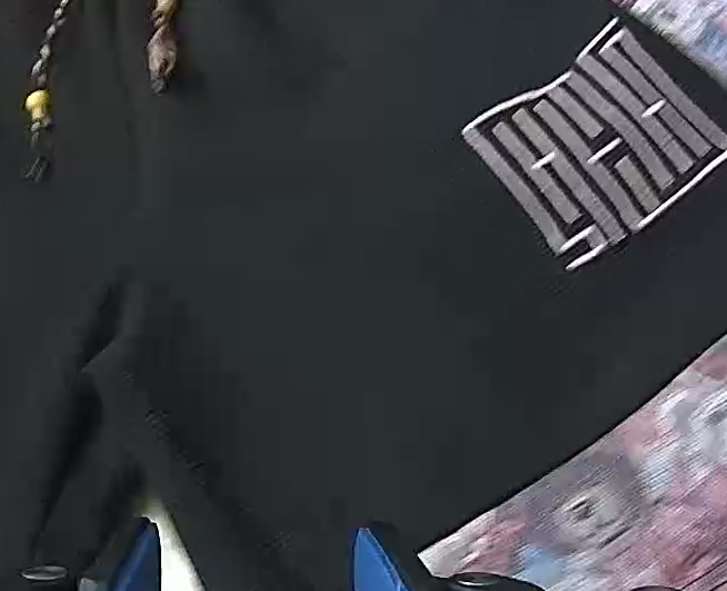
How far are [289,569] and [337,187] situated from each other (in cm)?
15.1

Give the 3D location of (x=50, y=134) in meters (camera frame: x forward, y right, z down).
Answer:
(0.401, -0.160, -0.085)

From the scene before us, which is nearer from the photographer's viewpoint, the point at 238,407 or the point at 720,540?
the point at 720,540

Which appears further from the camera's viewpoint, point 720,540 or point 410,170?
point 410,170

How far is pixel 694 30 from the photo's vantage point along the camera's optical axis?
32.7cm

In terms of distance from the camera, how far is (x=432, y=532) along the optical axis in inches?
9.93

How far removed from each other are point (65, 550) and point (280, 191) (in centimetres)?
16.4

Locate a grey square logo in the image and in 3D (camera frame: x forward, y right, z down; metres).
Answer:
(605, 146), at (0.303, 0.093, -0.057)

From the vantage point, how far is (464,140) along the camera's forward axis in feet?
1.064

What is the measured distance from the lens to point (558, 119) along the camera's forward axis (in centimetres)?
31.4

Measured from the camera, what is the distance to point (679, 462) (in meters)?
0.244

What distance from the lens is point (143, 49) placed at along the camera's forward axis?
0.399 meters

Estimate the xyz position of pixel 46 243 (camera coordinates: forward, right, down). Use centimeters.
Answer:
(35.6, -14.3, -2.5)

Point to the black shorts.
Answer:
[232, 213]

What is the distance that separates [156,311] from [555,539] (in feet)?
0.556

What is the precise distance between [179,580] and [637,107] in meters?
0.243

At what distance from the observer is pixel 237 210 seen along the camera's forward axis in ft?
1.101

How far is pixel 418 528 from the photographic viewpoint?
0.254 m
